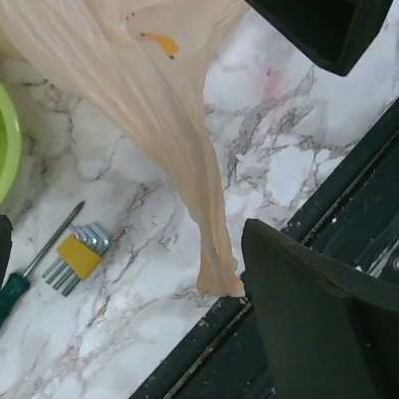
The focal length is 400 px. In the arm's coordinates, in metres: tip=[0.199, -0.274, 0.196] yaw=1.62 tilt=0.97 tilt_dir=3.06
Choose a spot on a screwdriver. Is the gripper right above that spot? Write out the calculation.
Screwdriver: pixel (32, 264)
Spot straight below the gripper: (96, 220)
Gap right in the picture ≈ -0.050 m
Gap up in the picture ≈ -0.035 m
Picture right, in the arm's axes = (cos(yaw), sin(yaw)) = (cos(1.62), sin(1.62)) = (-0.049, 0.999)
Picture up, in the arm's axes = (-sin(yaw), cos(yaw)) = (-0.999, -0.049)
Move = gap right × picture right + gap up × picture up = -0.050 × (-0.049, 0.999) + (-0.035) × (-0.999, -0.049) = (0.037, -0.048) m
Goal = tip + move = (0.199, -0.274) + (0.037, -0.048) = (0.236, -0.322) m
Distance to move = √(0.037² + (-0.048)²) = 0.061 m
Lined up (within 0.02 m)? 0.061 ≥ 0.02, so no
